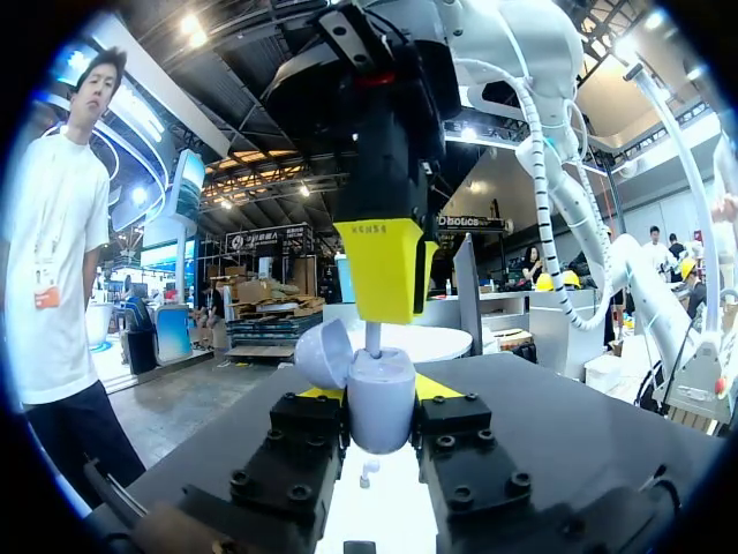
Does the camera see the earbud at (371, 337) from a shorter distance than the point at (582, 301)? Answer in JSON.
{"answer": true}
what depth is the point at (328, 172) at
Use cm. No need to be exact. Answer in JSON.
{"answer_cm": 544}
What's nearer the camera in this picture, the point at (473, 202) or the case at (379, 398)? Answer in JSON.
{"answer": "case at (379, 398)"}
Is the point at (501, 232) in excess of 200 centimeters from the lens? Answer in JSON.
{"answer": true}
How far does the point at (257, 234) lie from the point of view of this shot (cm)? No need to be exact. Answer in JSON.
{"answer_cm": 523}
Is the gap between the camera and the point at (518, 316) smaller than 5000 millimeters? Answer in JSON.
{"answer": true}
